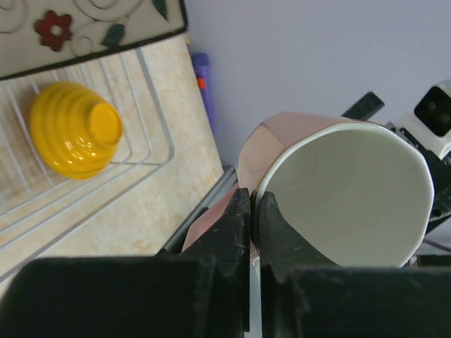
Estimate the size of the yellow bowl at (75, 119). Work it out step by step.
True span: about 10.0 cm
Opposite edges: (46, 162), (99, 96)
Apparent span = sqrt((99 - 46)^2 + (162 - 96)^2) = 85 px
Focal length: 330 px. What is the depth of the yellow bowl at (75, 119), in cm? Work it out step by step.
Distance = focal length * true span / apparent span = 330 * 10.0 / 85 = 38.8 cm
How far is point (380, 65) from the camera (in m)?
0.750
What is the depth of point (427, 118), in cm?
32.6
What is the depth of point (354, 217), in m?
0.174
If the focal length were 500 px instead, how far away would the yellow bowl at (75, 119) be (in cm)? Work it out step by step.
Distance = focal length * true span / apparent span = 500 * 10.0 / 85 = 58.8 cm
